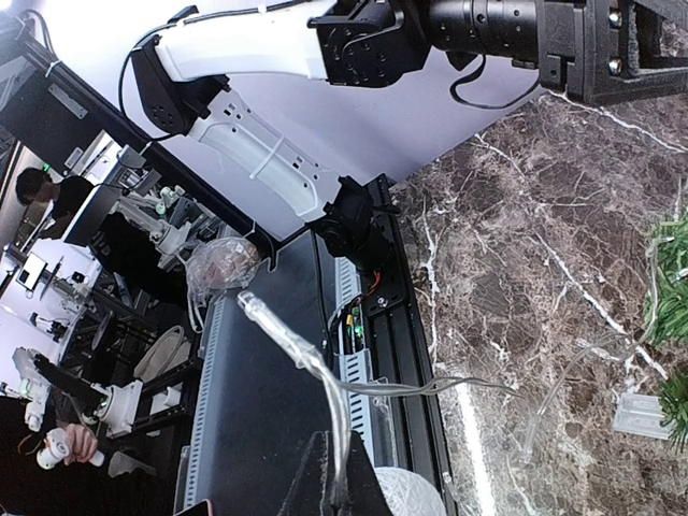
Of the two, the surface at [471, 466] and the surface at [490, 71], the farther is the surface at [490, 71].
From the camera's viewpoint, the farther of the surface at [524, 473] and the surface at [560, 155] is the surface at [560, 155].
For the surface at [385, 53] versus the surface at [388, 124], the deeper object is the surface at [388, 124].
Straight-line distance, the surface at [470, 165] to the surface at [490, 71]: 7 inches.
